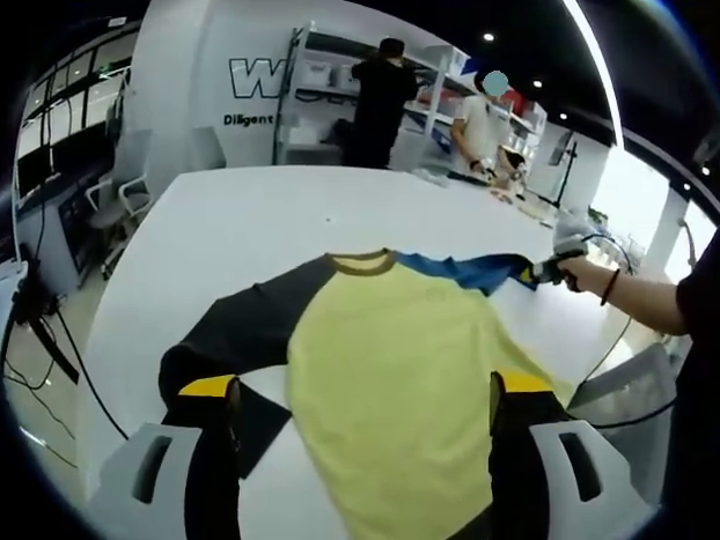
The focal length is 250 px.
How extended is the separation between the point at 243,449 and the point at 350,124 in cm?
296.6

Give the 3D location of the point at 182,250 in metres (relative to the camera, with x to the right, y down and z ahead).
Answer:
(-0.335, -0.036, 0.373)

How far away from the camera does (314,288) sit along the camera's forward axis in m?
0.357

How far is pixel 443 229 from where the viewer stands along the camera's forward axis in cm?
65.3

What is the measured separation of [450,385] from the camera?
0.251m

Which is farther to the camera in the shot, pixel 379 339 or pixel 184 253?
pixel 184 253

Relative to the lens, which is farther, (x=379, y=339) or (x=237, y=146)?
(x=237, y=146)

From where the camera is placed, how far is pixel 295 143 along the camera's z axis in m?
1.839

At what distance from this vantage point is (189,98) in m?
1.410

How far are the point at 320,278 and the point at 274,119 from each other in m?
2.468

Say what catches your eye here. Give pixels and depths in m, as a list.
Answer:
- shirt (395, 360): 0.273 m

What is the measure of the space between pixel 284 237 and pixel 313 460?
1.298 feet

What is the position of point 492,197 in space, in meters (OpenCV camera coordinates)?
(0.816, -0.449, 1.311)

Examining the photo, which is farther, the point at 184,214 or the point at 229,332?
the point at 184,214

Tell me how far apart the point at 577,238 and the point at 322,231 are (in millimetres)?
525

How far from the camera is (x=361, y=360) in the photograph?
0.876 feet

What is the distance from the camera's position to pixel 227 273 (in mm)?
350

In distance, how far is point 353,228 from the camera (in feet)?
1.812
